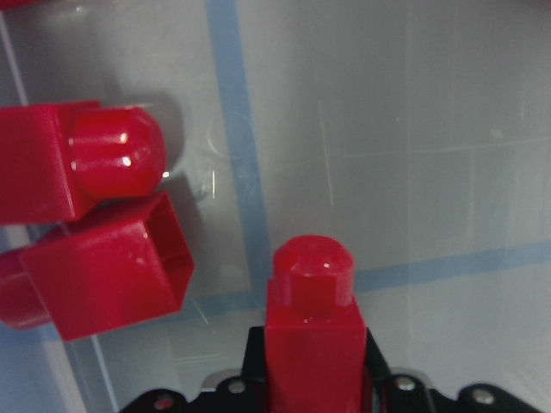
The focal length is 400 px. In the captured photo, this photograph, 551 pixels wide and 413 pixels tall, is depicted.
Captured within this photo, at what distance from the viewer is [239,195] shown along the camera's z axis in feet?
0.488

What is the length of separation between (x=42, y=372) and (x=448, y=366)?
0.567ft

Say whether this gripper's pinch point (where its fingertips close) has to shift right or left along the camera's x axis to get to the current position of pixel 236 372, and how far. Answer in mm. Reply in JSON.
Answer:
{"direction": "left", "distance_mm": 25}

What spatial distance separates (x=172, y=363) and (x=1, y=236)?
0.082 meters

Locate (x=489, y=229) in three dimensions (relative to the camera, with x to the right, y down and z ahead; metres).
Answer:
(0.086, 0.009, 0.163)

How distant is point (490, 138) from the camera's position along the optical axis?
0.151m

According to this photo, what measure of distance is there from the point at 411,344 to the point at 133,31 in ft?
0.541

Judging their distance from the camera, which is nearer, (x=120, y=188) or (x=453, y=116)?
(x=120, y=188)

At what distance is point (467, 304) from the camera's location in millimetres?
173

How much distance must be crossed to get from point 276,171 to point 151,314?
6.5 cm

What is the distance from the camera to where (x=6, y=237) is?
0.472 feet

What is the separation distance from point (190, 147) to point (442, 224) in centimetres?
10.2

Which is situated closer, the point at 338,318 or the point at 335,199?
the point at 338,318

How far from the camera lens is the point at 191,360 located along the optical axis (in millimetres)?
168

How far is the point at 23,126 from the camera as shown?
0.100 meters

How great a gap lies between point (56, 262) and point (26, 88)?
0.204ft

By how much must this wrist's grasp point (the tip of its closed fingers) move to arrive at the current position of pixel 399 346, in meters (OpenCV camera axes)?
(0.041, 0.003, 0.016)

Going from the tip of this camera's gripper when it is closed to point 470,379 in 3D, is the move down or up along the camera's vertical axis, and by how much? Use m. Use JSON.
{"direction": "down", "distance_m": 0.022}

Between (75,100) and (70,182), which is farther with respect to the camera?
(75,100)

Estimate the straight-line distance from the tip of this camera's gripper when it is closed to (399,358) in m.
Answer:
0.046

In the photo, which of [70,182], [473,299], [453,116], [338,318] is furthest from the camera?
[473,299]

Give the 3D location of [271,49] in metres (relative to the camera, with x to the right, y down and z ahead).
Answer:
(-0.002, -0.054, 0.135)

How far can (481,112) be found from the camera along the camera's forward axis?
0.148 metres

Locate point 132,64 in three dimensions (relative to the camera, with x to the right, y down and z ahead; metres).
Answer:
(-0.048, -0.048, 0.132)

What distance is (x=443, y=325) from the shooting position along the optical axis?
0.573 ft

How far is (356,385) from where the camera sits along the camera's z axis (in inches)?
4.40

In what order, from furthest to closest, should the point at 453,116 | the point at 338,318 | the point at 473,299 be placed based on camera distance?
the point at 473,299
the point at 453,116
the point at 338,318
